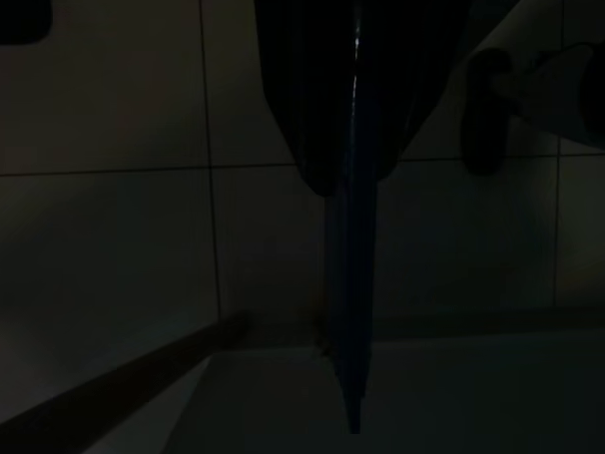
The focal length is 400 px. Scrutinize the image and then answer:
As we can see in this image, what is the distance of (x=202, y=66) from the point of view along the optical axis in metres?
0.621

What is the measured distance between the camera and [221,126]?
0.638 metres

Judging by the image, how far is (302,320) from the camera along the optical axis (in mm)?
662

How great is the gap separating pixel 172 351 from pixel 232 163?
32.0cm

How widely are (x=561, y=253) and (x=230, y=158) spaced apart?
580 mm

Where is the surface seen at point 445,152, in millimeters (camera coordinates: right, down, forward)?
(230, -120, 632)

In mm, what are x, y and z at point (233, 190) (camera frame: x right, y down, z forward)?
(-114, -60, 653)

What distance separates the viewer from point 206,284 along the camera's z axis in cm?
65.8

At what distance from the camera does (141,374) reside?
363mm

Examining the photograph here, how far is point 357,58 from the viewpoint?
64 mm

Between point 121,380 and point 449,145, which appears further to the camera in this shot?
point 449,145

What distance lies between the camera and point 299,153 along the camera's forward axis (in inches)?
3.11

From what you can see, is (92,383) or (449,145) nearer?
(92,383)

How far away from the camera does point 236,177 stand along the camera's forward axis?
650 mm

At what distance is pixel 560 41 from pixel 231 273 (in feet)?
2.129

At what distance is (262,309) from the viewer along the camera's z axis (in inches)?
26.24

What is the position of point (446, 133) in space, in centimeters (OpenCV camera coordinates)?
(23.1, -15.0, 62.9)

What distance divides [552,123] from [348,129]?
46.9 cm

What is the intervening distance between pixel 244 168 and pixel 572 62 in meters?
0.452
